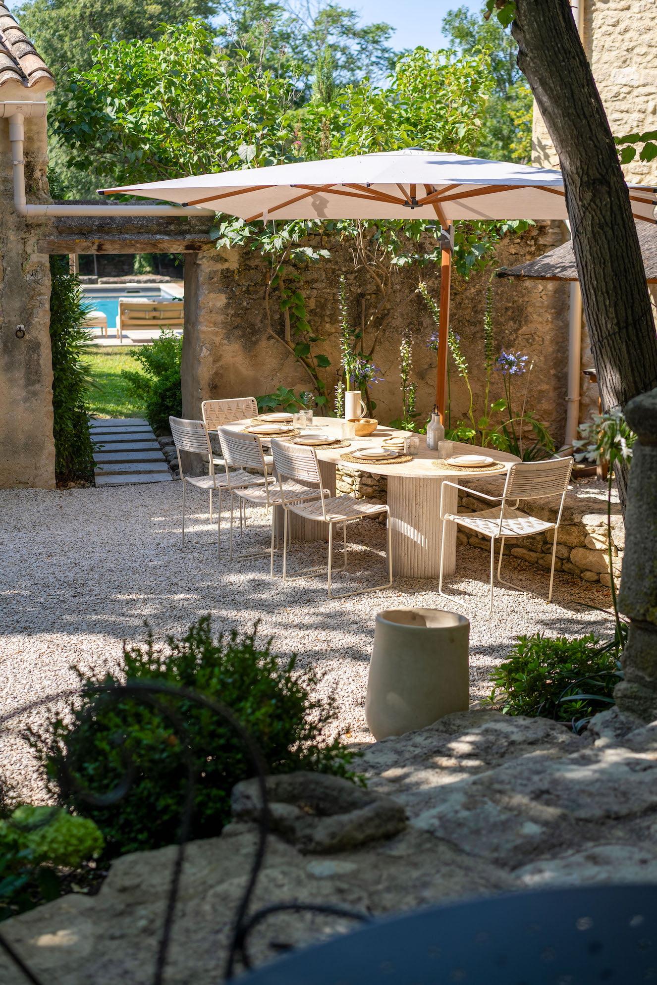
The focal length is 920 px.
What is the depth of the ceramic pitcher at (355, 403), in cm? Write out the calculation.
Edges: (355, 390), (355, 419)
Actual size ≈ 21.0 cm
Size in the image = 419 − 390 = 29 px
Distance from the camera = focal length × actual size / size in the image = 920 × 21.0 / 29 = 666.2 cm
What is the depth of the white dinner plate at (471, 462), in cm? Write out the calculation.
Edges: (446, 463), (497, 463)
Actual size ≈ 30.8 cm
Size in the image = 497 − 446 = 51 px
Distance from the camera = focal length × actual size / size in the image = 920 × 30.8 / 51 = 555.6 cm
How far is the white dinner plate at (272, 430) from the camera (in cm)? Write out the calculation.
Edges: (244, 429), (293, 429)
Actual size ≈ 34.9 cm
Size in the image = 293 − 244 = 49 px
Distance from the camera = focal length × actual size / size in the image = 920 × 34.9 / 49 = 655.3 cm
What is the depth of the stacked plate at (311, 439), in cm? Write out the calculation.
Edges: (293, 439), (329, 440)
Actual size ≈ 23.9 cm
Size in the image = √((329 − 293)² + (440 − 439)²) = 36 px
Distance from the camera = focal length × actual size / size in the image = 920 × 23.9 / 36 = 610.8 cm
